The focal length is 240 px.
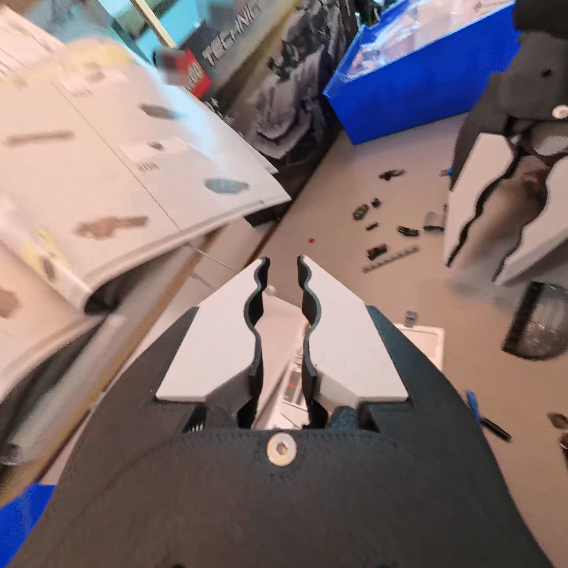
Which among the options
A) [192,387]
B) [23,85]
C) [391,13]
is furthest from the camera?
[391,13]

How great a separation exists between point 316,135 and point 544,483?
0.526m

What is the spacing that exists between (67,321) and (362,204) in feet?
1.175

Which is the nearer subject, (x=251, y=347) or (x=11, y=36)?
(x=251, y=347)

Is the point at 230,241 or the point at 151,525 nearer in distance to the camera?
the point at 151,525

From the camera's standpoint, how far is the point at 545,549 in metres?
0.135

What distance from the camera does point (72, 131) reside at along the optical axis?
0.609ft

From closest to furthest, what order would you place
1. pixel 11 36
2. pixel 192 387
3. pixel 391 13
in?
pixel 192 387 → pixel 11 36 → pixel 391 13

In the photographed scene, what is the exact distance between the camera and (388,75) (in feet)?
1.072

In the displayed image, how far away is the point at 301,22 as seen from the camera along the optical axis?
375mm

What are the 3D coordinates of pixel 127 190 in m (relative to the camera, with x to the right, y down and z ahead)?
(-0.115, -0.069, 0.176)

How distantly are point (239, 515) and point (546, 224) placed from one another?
230 mm

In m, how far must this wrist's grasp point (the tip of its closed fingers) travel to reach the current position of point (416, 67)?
0.352

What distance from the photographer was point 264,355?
310 millimetres

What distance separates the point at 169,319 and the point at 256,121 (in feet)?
1.321

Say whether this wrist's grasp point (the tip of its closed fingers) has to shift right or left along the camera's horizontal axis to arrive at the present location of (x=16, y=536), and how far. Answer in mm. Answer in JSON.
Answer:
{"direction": "left", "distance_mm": 335}

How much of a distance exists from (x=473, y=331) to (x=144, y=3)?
6.915 meters

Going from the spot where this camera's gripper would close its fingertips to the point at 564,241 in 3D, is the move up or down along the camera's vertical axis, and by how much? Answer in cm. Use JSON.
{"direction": "up", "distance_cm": 2.0}

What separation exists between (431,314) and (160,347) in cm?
23.7

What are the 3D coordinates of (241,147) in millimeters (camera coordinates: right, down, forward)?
(-45, -146, 254)

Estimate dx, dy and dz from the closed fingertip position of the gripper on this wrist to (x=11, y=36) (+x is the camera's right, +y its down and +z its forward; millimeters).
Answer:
(-265, -226, 80)

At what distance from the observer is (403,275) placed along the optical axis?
10.43 inches

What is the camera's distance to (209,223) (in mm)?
188

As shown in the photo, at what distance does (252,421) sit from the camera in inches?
10.63

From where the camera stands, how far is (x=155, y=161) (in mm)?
195

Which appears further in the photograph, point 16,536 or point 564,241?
point 16,536

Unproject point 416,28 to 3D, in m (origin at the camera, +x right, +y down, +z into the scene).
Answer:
(0.165, -0.318, 0.297)
